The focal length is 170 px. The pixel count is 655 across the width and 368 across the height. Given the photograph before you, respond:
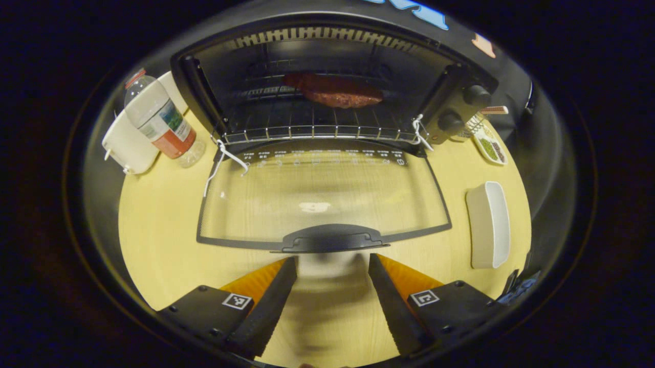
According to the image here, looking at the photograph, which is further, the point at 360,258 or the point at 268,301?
the point at 360,258

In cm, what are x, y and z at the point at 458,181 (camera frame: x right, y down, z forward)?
(22.8, -1.3, 21.8)

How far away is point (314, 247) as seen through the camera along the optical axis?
0.161 m

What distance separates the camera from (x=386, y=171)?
213 millimetres

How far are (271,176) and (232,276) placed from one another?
15.2 cm

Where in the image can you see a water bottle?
[161, 120]

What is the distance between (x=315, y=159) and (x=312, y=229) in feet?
0.340

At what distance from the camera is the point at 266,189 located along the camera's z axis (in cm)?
19.2

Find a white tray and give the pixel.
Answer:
(488, 225)

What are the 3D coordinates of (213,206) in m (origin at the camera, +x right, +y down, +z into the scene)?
(-0.153, 0.028, 0.179)

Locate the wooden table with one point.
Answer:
[164,245]

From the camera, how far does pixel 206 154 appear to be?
21.6 centimetres

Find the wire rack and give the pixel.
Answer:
[312, 128]

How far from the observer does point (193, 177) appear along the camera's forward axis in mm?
198

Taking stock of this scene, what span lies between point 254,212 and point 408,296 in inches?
7.05

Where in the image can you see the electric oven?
(327, 87)

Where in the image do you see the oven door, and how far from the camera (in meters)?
[322, 197], 0.192 meters

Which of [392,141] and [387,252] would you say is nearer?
[387,252]

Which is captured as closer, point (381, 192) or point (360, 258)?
point (360, 258)

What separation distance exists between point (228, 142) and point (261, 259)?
168 mm

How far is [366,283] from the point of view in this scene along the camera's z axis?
0.487 ft

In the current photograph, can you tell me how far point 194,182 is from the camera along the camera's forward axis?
0.195m

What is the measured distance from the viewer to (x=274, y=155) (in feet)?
0.701
